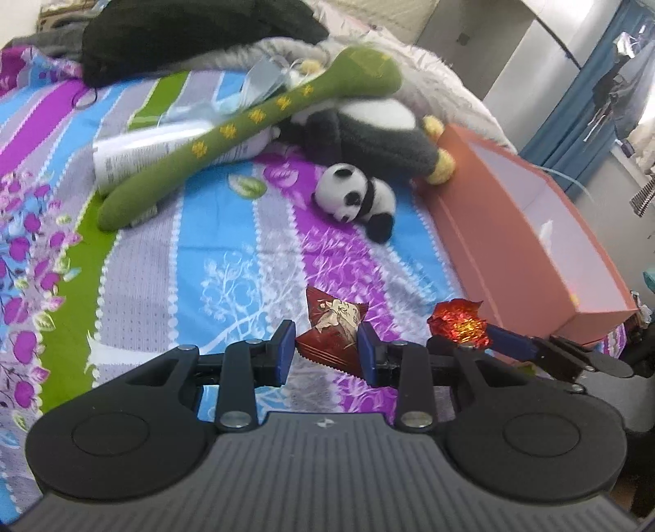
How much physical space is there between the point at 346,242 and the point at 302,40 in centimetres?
49.5

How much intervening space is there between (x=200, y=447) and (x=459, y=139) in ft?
1.497

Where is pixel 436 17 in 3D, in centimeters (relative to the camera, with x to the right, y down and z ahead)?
(74.3, -163.8, 151.2)

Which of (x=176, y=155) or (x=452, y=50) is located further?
(x=452, y=50)

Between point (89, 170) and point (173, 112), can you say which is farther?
point (173, 112)

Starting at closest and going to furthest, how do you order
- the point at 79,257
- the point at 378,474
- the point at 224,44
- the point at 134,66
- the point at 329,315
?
the point at 378,474
the point at 329,315
the point at 79,257
the point at 134,66
the point at 224,44

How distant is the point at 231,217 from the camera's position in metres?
0.297

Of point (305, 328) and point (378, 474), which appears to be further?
point (305, 328)

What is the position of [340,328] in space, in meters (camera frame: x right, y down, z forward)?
(0.006, 0.034, 0.145)

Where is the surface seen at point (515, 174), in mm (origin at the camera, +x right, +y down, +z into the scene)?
(365, -161, 502)

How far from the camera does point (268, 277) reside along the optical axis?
26.8 cm

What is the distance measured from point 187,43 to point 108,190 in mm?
351

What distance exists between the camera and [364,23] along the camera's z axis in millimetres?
1060

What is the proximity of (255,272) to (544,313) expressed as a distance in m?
0.279

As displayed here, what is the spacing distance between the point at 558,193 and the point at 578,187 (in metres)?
1.966

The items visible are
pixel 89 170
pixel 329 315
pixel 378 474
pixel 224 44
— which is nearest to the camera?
pixel 378 474

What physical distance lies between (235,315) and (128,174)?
18.1cm

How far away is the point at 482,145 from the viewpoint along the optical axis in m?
0.451

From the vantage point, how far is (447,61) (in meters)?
1.797

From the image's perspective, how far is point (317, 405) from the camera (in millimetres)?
206

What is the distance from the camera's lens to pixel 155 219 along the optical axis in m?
0.262

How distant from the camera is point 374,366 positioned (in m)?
0.101

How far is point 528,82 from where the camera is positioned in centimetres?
155.2
